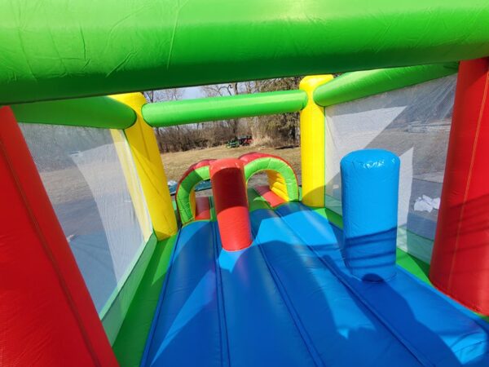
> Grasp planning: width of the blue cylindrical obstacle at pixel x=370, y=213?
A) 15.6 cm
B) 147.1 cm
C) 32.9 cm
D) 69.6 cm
C
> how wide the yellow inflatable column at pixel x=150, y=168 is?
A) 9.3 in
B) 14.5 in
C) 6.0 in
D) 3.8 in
A
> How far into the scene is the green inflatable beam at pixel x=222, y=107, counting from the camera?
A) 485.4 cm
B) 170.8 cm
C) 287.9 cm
C
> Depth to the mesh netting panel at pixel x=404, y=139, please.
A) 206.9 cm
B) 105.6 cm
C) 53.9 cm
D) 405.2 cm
A
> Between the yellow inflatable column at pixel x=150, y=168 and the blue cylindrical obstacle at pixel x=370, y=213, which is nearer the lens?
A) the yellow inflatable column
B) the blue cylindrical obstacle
B
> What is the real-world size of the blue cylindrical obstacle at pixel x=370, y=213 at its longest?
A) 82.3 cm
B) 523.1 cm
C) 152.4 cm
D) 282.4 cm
A
